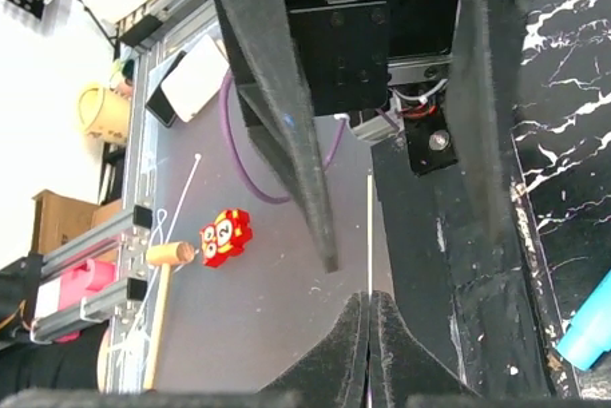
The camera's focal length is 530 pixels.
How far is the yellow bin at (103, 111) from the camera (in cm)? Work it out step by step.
Real span ≈ 23.0 cm
Edges: (100, 138), (106, 87)
Span in pixels = √((106 − 100)² + (138 − 87)²) = 51 px
Distance from the camera = focal length × real span ÷ span in pixels = 530 × 23.0 ÷ 51 = 239.0 cm
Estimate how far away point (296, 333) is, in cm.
52.8
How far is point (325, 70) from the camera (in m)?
0.202
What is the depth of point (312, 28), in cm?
18.4
